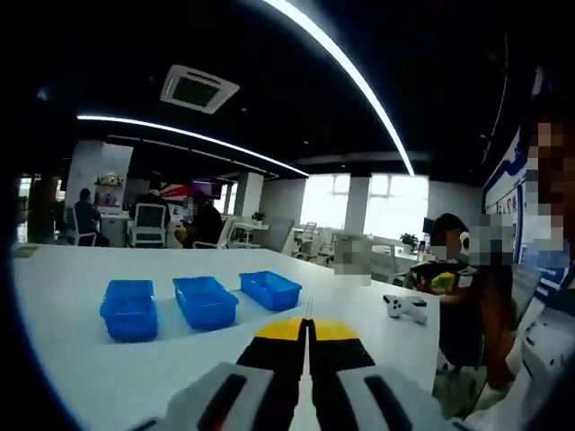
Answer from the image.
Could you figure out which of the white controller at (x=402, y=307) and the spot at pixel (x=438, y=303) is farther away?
The spot at pixel (x=438, y=303)
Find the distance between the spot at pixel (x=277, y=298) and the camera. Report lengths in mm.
Approx. 467mm
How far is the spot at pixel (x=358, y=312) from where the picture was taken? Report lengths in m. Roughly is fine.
Approx. 0.51m
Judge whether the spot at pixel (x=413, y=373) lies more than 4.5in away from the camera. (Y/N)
Y
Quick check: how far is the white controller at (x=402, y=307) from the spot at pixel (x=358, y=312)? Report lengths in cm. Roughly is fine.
Approx. 13cm
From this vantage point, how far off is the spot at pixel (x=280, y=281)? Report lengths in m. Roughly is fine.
Approx. 0.59m
